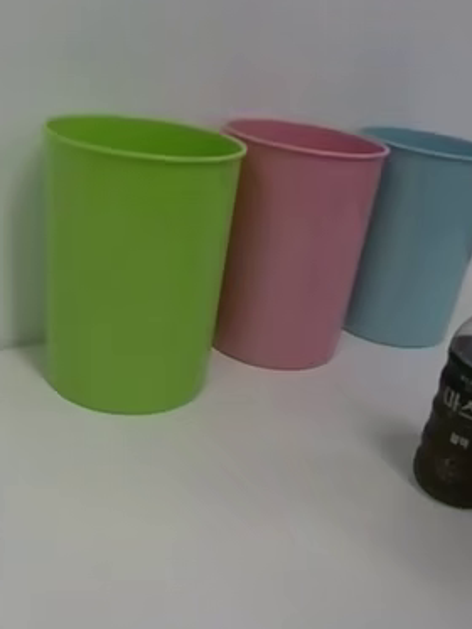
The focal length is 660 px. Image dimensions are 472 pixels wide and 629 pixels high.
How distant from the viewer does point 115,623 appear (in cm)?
35.4

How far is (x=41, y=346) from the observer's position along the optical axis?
24.41 inches

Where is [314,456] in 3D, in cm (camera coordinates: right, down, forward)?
(6.1, 11.0, 51.3)

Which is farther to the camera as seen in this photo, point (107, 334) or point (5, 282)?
point (5, 282)

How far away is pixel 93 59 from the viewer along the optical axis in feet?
1.769

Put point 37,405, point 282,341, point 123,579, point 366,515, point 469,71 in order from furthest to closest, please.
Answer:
point 469,71, point 282,341, point 37,405, point 366,515, point 123,579

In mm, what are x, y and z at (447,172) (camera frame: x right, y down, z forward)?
(201, -134, 629)

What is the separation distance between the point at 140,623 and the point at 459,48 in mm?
721

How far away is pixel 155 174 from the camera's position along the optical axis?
0.447m

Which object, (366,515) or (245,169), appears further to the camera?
(245,169)

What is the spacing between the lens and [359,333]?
723mm

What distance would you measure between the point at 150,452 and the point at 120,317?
4.05 inches

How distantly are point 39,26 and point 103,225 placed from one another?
170 mm

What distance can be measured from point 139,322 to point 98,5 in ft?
0.828

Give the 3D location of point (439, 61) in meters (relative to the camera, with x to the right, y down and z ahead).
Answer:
(0.237, -0.295, 0.773)

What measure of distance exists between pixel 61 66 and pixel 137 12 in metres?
0.077

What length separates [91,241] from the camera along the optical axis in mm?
479

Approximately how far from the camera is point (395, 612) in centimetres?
38.0

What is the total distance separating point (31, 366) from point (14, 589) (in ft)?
0.813

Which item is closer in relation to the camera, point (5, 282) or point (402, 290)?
point (5, 282)

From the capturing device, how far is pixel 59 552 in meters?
0.392

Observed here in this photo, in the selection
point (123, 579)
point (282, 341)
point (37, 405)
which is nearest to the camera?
point (123, 579)

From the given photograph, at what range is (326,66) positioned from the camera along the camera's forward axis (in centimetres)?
67.6
